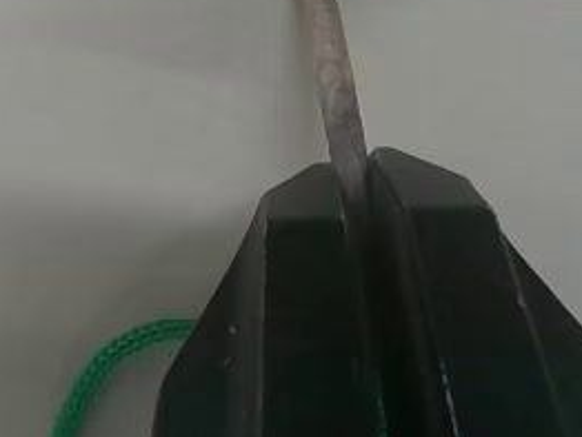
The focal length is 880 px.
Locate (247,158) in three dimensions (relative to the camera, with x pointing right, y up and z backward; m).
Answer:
(-0.006, 0.008, -0.112)

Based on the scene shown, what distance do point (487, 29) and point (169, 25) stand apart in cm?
4.4

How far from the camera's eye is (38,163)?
0.11m

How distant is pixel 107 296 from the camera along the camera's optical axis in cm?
10.7

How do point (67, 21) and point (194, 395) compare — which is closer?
point (194, 395)

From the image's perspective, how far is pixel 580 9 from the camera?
12.2cm

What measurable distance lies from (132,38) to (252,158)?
0.02 meters

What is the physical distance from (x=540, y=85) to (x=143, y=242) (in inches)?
2.26

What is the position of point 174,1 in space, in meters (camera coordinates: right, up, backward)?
(-0.016, 0.029, -0.115)

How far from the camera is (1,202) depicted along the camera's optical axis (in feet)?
0.35

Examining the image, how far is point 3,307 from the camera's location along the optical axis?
10.5cm

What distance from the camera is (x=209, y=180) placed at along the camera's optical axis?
111 mm

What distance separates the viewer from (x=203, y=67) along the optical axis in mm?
114

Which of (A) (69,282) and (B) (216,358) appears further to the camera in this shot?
(A) (69,282)

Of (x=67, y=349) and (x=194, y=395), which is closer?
(x=194, y=395)

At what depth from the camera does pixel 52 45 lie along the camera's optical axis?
112 millimetres

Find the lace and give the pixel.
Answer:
(327, 52)

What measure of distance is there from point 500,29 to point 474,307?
6.2 centimetres
